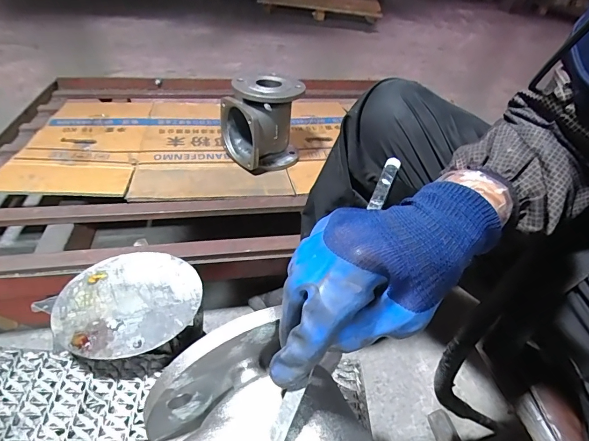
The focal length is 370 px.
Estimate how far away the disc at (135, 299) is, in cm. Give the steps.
Edges: (51, 330), (201, 280)
Physical size ≈ 19.7 cm
Size in pixels = √((201 − 51)² + (330 − 280)²) = 158 px
Depth = focal length × physical size ÷ size in pixels = 370 × 19.7 ÷ 158 = 46.1 cm
